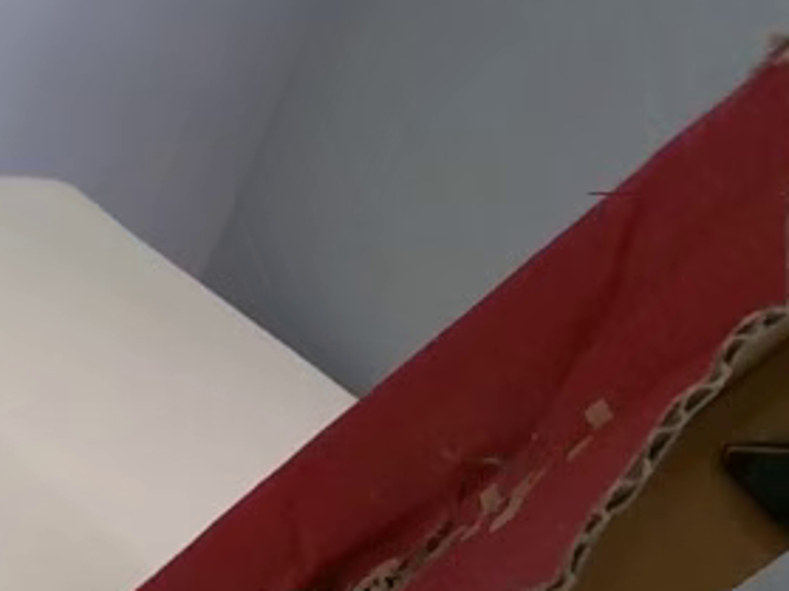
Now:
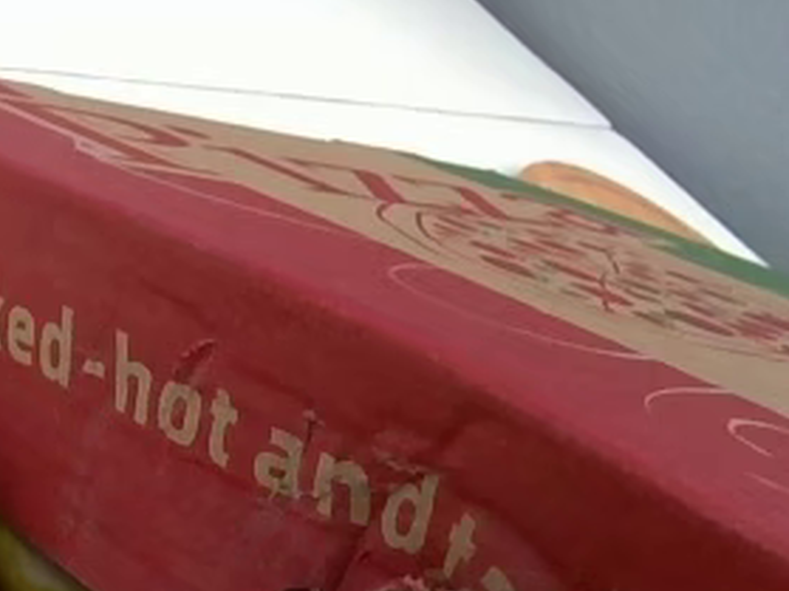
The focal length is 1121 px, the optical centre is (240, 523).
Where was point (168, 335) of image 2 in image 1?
moved
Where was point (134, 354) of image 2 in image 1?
moved
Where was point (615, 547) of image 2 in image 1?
on the gripper
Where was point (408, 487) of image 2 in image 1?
moved
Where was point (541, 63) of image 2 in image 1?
hidden
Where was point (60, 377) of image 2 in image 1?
moved
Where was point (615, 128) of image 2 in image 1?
hidden
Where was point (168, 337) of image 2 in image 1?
moved
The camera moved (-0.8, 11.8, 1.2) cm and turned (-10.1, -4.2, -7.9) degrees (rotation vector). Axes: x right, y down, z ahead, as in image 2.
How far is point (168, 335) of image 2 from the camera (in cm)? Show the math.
In image 1: it moved, so can't triangulate
Depth ≈ 11.2 cm
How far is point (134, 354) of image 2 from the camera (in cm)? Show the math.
In image 1: it moved, so can't triangulate
Depth ≈ 11.6 cm
